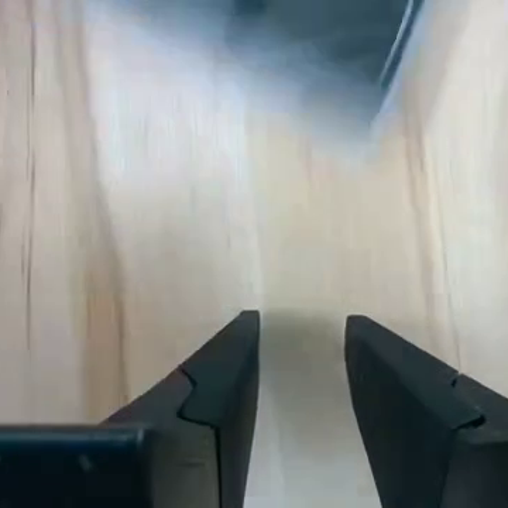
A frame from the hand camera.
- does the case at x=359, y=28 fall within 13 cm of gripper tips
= Yes
